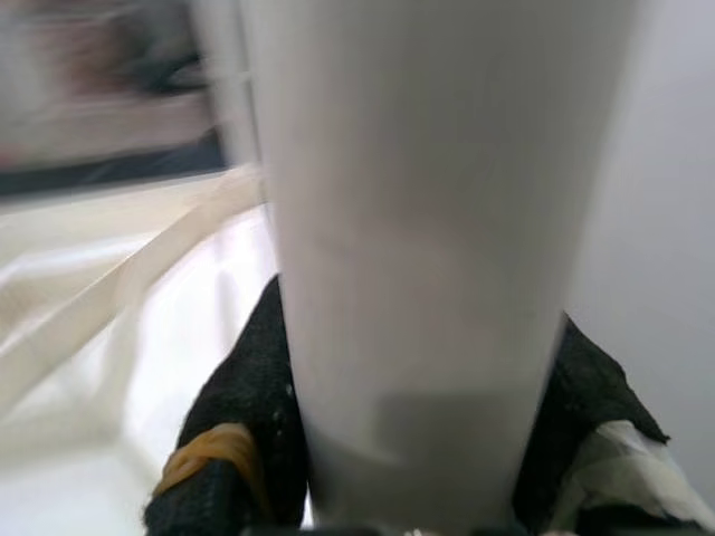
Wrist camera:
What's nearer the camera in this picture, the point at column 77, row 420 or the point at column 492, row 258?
The point at column 492, row 258.
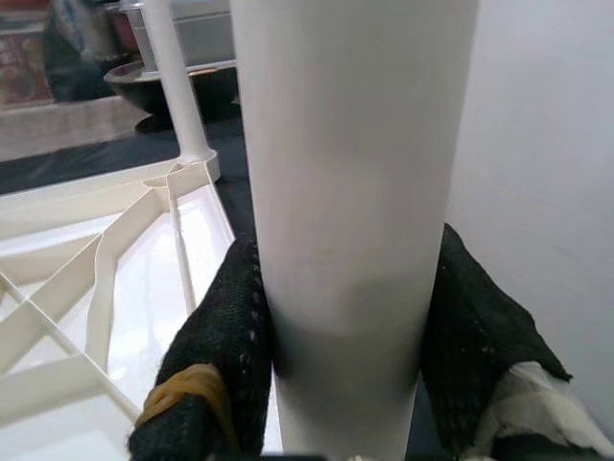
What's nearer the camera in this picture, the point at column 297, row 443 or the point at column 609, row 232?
The point at column 297, row 443.
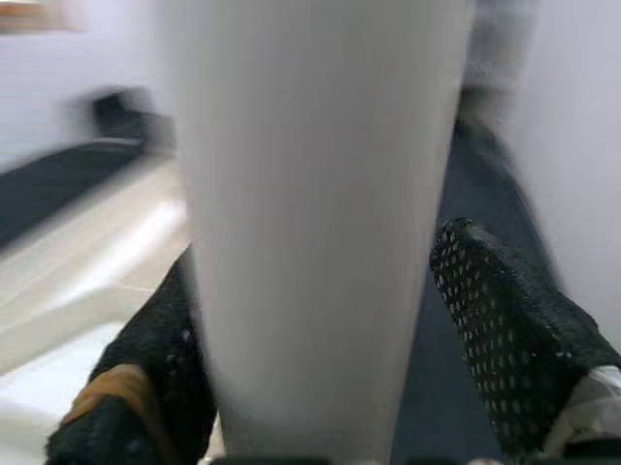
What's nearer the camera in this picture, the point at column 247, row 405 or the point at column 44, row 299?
The point at column 247, row 405.
